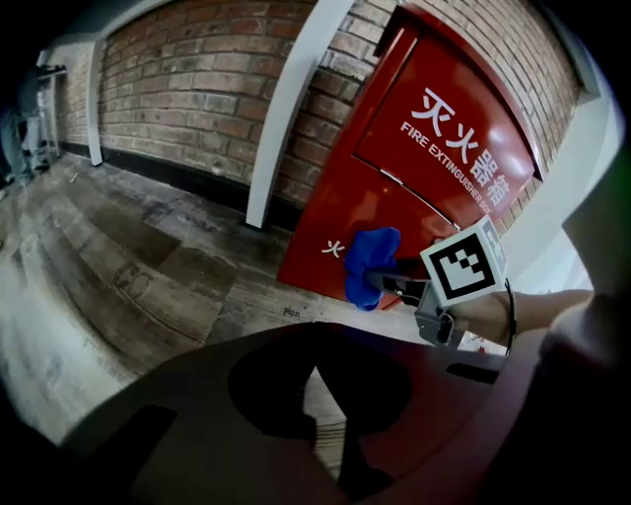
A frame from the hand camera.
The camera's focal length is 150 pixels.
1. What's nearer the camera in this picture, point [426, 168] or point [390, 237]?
Point [426, 168] is closest.
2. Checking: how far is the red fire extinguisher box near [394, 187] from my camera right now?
I'd estimate 18.0 cm.
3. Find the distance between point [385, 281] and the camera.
20.2 cm or so.
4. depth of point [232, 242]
The depth is 38.2 cm.
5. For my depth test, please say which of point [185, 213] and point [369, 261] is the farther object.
Point [185, 213], it's more distant.
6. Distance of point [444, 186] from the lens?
Depth: 16.2 cm.
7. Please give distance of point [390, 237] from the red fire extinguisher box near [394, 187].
I'd say 7.5 cm.
